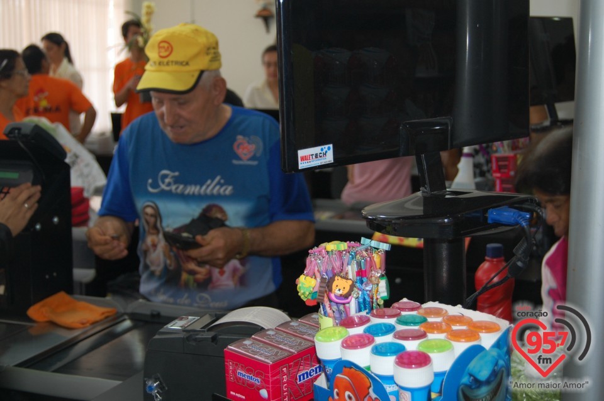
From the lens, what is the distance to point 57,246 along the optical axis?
1.83 m

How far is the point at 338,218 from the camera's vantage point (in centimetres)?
297

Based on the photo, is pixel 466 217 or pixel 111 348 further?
pixel 111 348

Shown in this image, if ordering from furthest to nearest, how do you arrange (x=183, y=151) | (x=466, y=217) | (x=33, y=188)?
(x=183, y=151) → (x=33, y=188) → (x=466, y=217)

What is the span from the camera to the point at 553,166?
61.7 inches

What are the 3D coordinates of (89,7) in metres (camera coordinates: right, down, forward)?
(-2.47, -2.24, 7.56)

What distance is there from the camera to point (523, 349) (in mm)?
961

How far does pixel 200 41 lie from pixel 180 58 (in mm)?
89

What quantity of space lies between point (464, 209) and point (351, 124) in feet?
0.67

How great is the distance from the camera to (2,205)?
66.2 inches

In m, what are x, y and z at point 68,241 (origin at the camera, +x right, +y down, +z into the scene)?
(-0.67, 0.12, 1.87)

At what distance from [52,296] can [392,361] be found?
1.33m

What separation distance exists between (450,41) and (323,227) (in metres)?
1.90

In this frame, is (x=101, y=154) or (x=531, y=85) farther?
(x=101, y=154)

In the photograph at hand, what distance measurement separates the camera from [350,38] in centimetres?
94

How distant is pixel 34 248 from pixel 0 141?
1.01 feet

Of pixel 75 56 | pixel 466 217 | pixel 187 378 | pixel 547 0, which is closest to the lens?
pixel 466 217

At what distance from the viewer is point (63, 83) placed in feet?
15.4

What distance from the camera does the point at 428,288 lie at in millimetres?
1013

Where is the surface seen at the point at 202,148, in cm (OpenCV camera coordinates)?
(-33, -17, 214)

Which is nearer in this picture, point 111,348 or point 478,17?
point 478,17

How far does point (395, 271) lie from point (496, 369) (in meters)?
1.91

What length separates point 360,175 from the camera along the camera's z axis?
3.34 m
